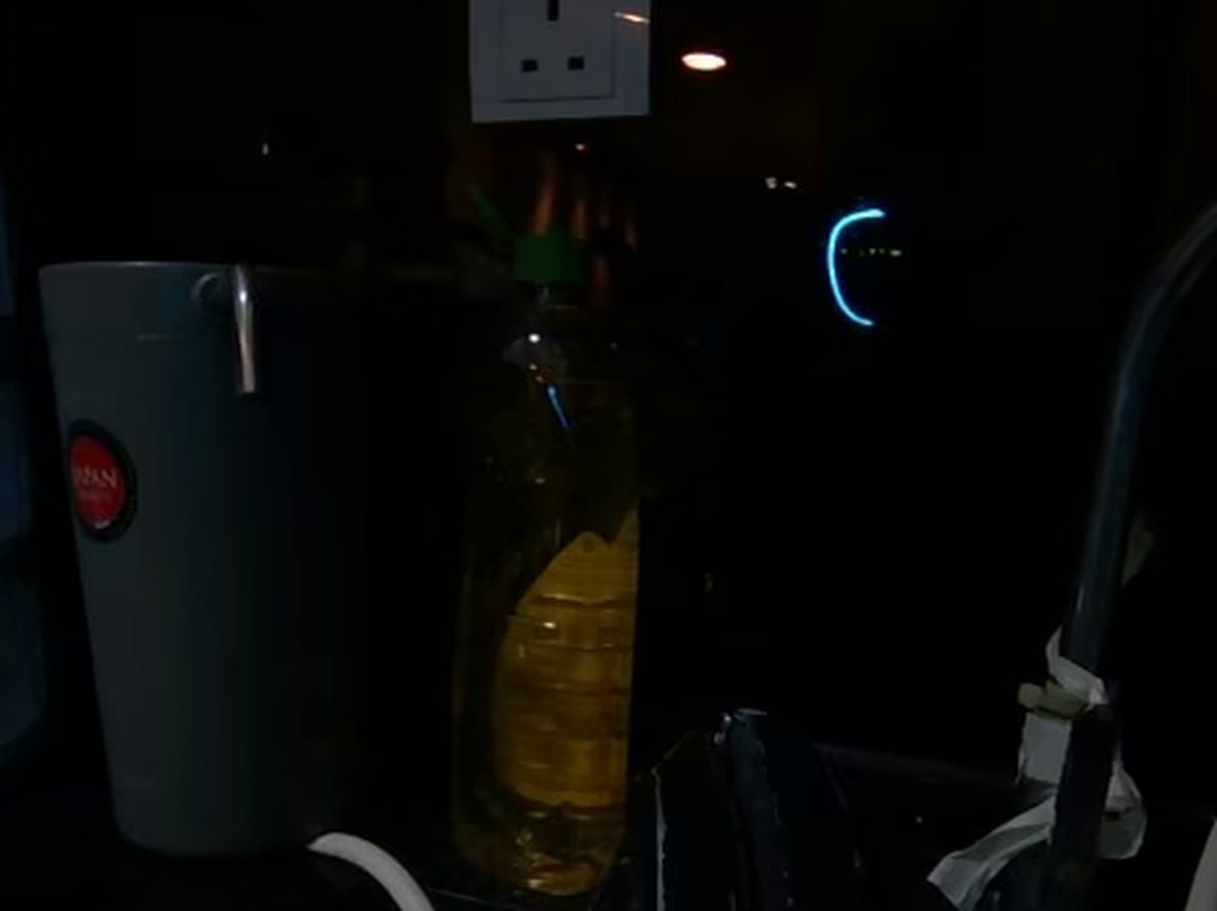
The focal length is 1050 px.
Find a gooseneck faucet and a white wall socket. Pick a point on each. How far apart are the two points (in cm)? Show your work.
Gooseneck faucet: pixel (1045, 888), depth ≈ 35.6 cm
White wall socket: pixel (550, 51), depth ≈ 42.9 cm
Difference across the image ≈ 37.0 cm
Depth difference = 42.9 - 35.6 = 7.3 cm
Straight-line distance = √(difference across the image² + depth difference²) = √(37.0² + 7.3²) = 37.7 cm
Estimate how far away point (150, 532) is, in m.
0.397
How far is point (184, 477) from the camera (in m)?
0.391
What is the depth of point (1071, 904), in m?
0.351
